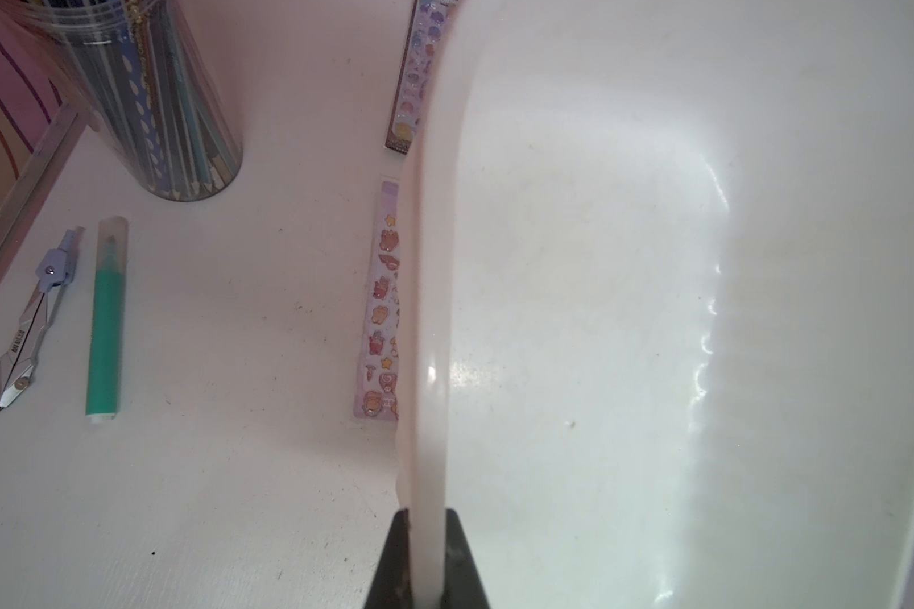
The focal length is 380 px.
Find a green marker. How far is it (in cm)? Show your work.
Position in the image: (107, 314)
Endpoints: (101, 416), (115, 216)
Span in the image = √((115 − 101)² + (416 − 216)²) = 200 px
True span ≈ 14.0 cm
Distance = focal length × true span / span in the image = 380 × 14.0 / 200 = 26.6 cm
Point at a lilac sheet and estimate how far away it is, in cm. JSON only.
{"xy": [381, 303], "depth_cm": 31.4}
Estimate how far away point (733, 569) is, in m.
0.159
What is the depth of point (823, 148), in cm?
13.1
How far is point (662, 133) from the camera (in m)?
0.142
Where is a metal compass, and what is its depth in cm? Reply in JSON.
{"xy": [36, 327], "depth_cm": 26.3}
